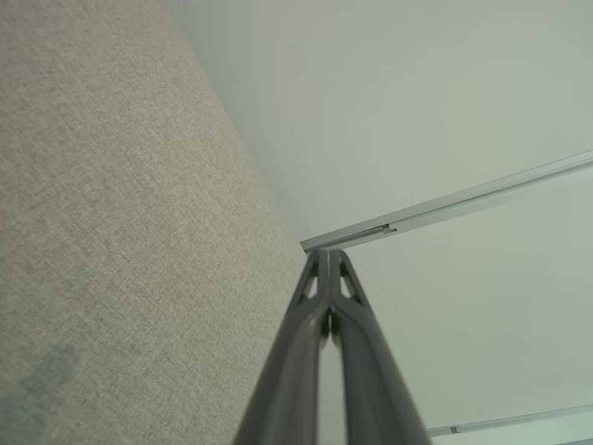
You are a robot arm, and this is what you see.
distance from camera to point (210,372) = 0.224 metres
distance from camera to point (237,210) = 0.327 metres
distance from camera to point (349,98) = 0.598 metres
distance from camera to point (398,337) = 0.940 metres
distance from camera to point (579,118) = 0.517 metres
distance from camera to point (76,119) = 0.193 metres
